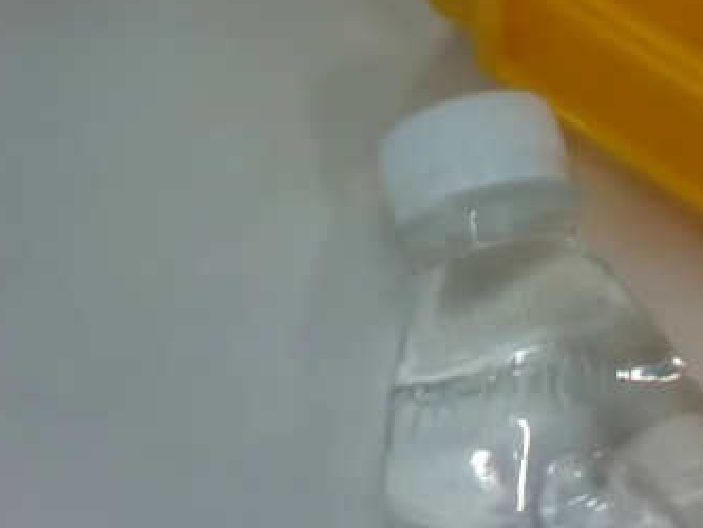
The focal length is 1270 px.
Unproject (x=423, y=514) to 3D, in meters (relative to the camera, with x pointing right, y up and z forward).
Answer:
(0.012, -0.040, 0.209)

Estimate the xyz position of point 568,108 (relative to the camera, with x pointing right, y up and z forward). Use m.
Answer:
(0.040, 0.028, 0.232)

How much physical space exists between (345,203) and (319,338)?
0.028 metres

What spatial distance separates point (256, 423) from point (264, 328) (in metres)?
0.018

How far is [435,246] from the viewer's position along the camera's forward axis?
0.725 ft

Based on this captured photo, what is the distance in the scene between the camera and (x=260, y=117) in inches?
10.20

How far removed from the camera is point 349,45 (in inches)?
10.37

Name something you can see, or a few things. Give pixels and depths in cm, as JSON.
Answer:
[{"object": "bottle cap", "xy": [476, 153], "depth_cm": 21.7}]

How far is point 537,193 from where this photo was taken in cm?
21.8

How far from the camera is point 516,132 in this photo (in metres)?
0.219

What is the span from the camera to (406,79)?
262mm

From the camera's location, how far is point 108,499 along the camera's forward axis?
23.9 cm

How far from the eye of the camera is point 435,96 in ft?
0.855

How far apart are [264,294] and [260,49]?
5.2 centimetres

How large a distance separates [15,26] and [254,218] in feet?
0.215
